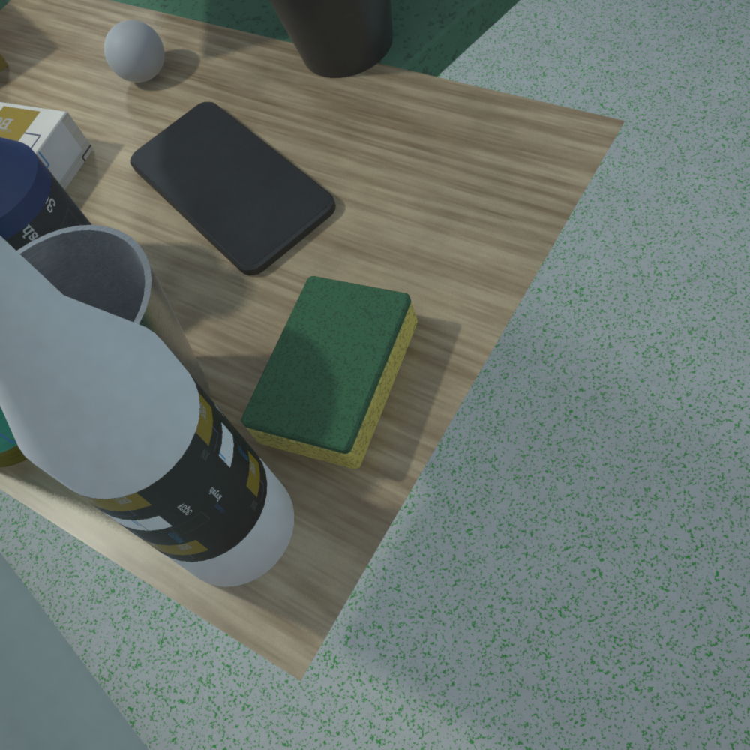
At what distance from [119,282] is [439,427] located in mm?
175

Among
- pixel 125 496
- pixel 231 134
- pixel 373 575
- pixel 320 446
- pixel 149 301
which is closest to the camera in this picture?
pixel 125 496

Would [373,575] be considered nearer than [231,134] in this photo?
No

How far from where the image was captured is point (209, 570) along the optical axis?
0.364 m

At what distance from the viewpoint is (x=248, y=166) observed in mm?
512

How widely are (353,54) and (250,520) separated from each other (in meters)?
0.324

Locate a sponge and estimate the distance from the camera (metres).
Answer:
[331, 371], 0.402 metres

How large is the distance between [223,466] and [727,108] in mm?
1453

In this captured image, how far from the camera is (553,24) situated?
1.692m

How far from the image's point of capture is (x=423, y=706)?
43.24 inches

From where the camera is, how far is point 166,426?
0.278m

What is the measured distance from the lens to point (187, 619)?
123.2 centimetres

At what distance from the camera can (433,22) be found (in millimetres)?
553

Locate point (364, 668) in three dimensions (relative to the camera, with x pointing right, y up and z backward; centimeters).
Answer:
(-1.5, -40.7, -114.0)

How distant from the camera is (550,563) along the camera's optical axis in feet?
3.788

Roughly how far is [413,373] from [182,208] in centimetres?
19.1

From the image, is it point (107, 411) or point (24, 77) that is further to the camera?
point (24, 77)

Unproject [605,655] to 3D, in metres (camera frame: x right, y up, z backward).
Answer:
(0.303, -0.369, -1.080)
